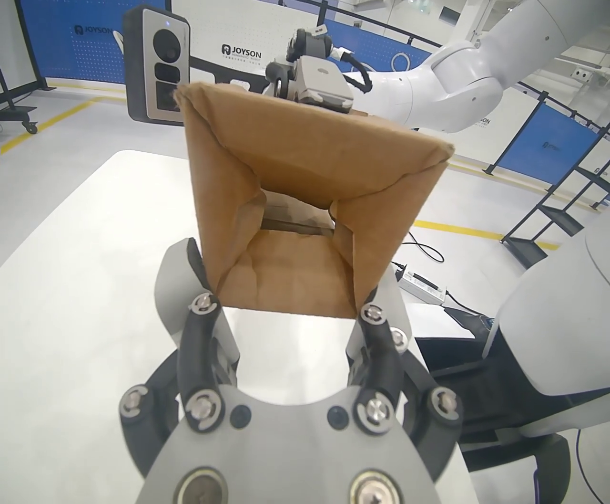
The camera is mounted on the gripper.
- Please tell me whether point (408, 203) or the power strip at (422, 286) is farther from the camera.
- The farther one is the power strip at (422, 286).
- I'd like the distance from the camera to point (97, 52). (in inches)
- Looks like 82.8 inches.
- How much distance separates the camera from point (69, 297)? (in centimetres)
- 26.9 centimetres.
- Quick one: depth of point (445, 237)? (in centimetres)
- Estimated at 176.4 centimetres.
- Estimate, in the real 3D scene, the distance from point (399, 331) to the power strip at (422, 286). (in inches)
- Around 51.7 inches, point to point.
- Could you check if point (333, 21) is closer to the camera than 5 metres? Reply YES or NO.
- YES
